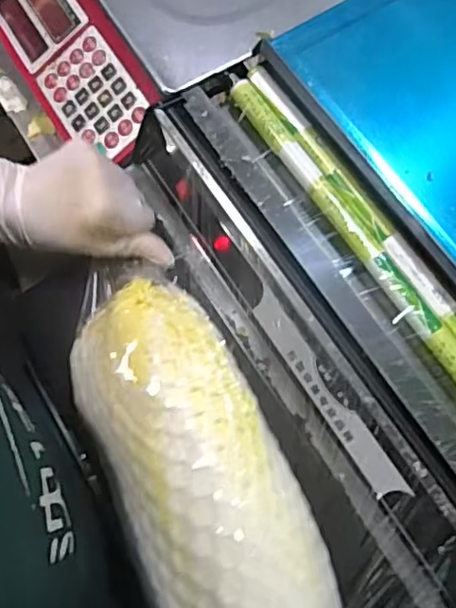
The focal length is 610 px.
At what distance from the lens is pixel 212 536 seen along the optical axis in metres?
0.340

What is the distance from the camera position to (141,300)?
0.394m

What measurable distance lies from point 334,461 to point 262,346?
0.290 ft

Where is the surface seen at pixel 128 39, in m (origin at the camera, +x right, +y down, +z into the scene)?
(-0.085, -0.228, 0.496)

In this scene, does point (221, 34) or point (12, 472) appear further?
point (221, 34)

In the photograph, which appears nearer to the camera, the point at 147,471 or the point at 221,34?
the point at 147,471

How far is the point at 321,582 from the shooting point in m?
0.362

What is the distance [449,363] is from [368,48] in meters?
0.239

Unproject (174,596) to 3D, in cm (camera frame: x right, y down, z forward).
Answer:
(-2.6, 14.5, 35.0)

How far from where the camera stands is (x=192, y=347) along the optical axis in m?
0.378

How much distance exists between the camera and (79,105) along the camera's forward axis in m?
0.544

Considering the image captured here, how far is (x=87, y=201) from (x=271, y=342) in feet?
0.524

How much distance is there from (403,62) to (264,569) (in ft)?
1.147

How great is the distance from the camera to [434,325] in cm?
38.6

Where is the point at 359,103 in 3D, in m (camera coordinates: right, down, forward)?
(0.098, -0.150, 0.431)

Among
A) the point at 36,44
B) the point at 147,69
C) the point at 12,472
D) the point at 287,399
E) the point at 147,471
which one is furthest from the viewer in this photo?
the point at 36,44

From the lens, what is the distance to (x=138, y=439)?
1.179 feet

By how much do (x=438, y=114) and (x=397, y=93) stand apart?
0.111 ft

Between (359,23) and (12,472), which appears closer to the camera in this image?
(12,472)

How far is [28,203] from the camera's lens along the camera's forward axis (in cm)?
41.0

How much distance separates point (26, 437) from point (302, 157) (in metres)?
0.243

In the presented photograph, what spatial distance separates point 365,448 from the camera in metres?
0.420

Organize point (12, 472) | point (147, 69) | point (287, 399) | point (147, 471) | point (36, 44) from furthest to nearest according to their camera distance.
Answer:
point (36, 44) → point (147, 69) → point (287, 399) → point (147, 471) → point (12, 472)
